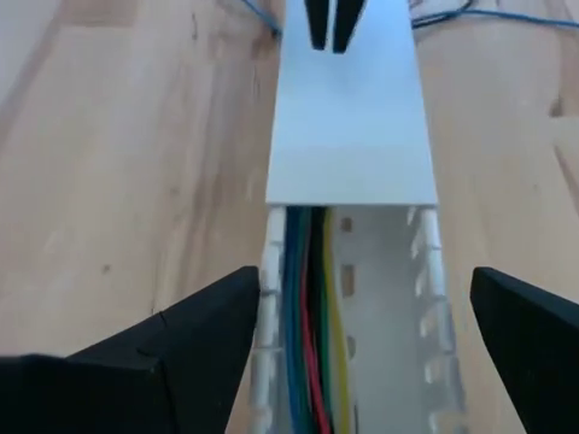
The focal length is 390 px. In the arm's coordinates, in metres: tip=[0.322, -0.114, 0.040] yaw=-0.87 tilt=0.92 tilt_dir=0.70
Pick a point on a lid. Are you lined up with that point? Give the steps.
Lid: pixel (349, 133)
Where the gripper would land if lowered vertically: (358, 333)
Error right in the picture ≈ -0.005 m
Error up in the picture ≈ 0.049 m
Picture right, in the arm's axes = (cos(yaw), sin(yaw)) = (cos(-0.87), sin(-0.87)) = (0.645, -0.764)
Picture up, in the arm's axes = (-sin(yaw), cos(yaw)) = (0.764, 0.645)
Move = error right * picture right + error up * picture up = -0.005 * (0.645, -0.764) + 0.049 * (0.764, 0.645) = (0.034, 0.035) m
Goal = tip + move = (0.322, -0.114) + (0.034, 0.035) = (0.356, -0.079) m
Distance to move = sqrt(0.034^2 + 0.035^2) = 0.049 m
Lined up (within 0.02 m)? 0.049 >= 0.02, so no
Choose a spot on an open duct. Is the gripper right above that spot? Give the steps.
Open duct: pixel (416, 350)
Where the gripper would land if lowered vertically: (358, 333)
Error right in the picture ≈ 0.021 m
Error up in the picture ≈ -0.006 m
Picture right, in the arm's axes = (cos(yaw), sin(yaw)) = (cos(-0.87), sin(-0.87)) = (0.645, -0.764)
Picture up, in the arm's axes = (-sin(yaw), cos(yaw)) = (0.764, 0.645)
Move = error right * picture right + error up * picture up = 0.021 * (0.645, -0.764) + (-0.006) * (0.764, 0.645) = (0.009, -0.020) m
Goal = tip + move = (0.322, -0.114) + (0.009, -0.020) = (0.331, -0.134) m
Distance to move = sqrt(0.009^2 + (-0.020)^2) = 0.022 m
Lined up (within 0.02 m)? 0.022 >= 0.02, so no
